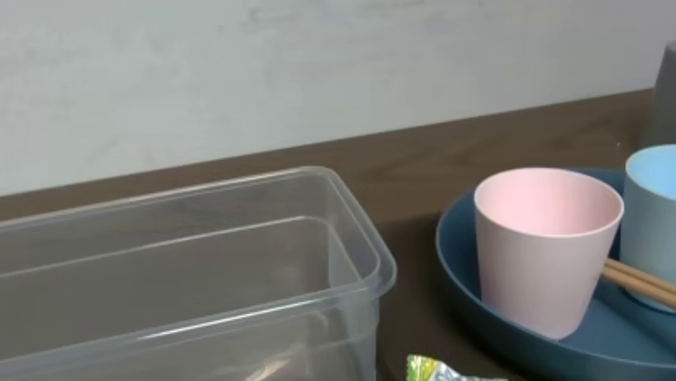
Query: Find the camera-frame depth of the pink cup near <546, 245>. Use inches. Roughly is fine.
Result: 11 in.
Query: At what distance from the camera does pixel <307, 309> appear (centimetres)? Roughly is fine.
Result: 23 cm.
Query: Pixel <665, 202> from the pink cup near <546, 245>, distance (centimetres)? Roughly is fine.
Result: 8 cm.
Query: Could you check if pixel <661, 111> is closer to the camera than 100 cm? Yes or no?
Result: Yes.
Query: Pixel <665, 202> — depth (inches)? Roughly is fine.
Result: 12 in.
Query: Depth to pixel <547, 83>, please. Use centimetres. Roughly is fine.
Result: 67 cm.
